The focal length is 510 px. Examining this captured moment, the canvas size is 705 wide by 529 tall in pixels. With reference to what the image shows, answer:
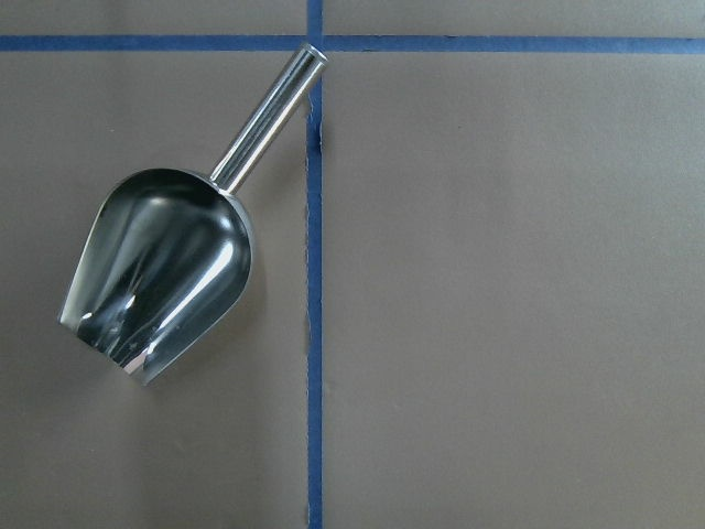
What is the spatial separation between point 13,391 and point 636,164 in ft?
1.477

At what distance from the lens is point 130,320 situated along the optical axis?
0.321m

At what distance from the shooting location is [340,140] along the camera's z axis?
0.337 metres

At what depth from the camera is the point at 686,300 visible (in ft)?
1.142

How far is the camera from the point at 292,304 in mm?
346

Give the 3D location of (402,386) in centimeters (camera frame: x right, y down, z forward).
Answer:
(3.4, 8.5, 35.1)

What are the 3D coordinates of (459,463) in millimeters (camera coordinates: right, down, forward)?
(74, 140, 355)

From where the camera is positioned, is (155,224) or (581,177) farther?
(581,177)

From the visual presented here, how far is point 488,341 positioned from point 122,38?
0.315m

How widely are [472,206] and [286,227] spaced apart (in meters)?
0.125

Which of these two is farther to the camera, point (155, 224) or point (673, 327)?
point (673, 327)

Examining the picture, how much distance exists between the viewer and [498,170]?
1.114 feet

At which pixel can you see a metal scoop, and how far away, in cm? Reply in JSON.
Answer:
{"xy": [165, 266], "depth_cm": 31.2}

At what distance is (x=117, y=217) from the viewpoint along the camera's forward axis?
1.000 feet

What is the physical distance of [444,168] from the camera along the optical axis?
1.112 ft

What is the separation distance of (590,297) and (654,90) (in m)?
0.143

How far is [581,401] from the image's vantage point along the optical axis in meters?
0.353

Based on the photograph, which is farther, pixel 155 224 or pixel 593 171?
pixel 593 171
